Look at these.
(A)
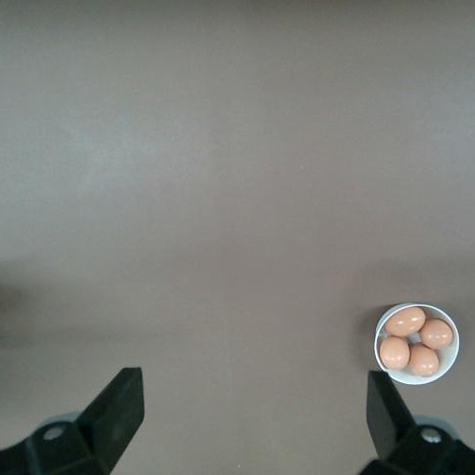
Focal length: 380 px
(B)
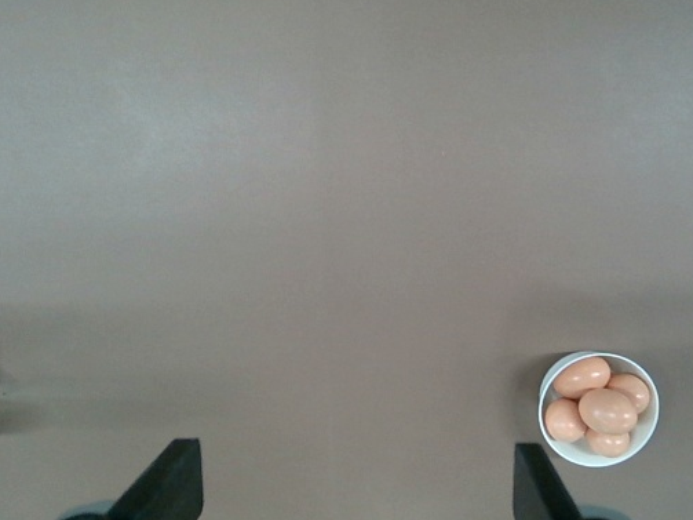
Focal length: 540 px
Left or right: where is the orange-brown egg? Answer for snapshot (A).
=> right
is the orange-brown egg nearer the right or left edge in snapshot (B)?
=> right
